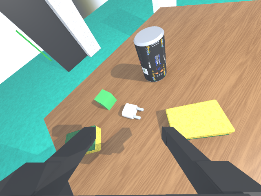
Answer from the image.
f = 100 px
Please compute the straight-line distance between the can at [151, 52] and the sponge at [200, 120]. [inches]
6.4 inches.
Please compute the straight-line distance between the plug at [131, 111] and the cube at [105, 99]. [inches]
3.1 inches.
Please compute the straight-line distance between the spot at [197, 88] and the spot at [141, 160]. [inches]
8.2 inches.
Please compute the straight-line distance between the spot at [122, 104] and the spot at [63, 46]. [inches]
82.2 inches.
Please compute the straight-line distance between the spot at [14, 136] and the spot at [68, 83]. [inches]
42.8 inches.
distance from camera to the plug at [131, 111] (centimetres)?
25.0 centimetres.
